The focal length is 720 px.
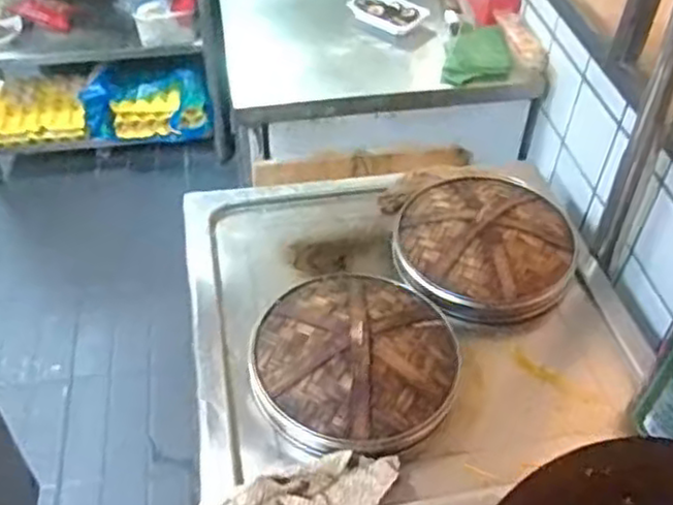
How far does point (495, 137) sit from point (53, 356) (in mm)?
1206

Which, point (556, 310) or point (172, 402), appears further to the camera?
point (172, 402)

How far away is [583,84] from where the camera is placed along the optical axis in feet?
4.188

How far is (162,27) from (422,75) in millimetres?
928

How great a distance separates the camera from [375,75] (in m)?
1.434

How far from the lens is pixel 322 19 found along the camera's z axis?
1535 mm

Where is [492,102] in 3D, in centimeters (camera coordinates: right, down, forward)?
(30.6, -29.5, 140.4)

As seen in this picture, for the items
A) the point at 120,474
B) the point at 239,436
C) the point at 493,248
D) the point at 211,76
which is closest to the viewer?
the point at 239,436

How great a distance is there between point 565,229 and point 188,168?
4.862ft

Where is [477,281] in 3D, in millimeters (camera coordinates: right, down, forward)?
(207, 41, 1064)

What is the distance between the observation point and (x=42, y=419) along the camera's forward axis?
1.711 metres

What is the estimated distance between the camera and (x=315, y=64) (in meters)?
1.457

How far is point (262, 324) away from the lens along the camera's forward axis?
3.334 feet

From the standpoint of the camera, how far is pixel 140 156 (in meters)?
2.341

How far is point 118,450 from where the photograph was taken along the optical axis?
168.4 centimetres

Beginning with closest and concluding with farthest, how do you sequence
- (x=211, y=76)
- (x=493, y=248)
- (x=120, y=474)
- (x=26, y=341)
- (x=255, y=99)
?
(x=493, y=248), (x=255, y=99), (x=120, y=474), (x=26, y=341), (x=211, y=76)

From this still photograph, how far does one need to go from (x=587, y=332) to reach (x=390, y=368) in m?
0.339

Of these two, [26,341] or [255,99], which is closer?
[255,99]

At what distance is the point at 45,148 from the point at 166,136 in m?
0.374

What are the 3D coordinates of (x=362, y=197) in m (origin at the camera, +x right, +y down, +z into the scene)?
(0.046, -0.096, 1.251)

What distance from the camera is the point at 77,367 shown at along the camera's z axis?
182.0 centimetres

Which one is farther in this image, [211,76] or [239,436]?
[211,76]

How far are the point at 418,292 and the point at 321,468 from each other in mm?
322
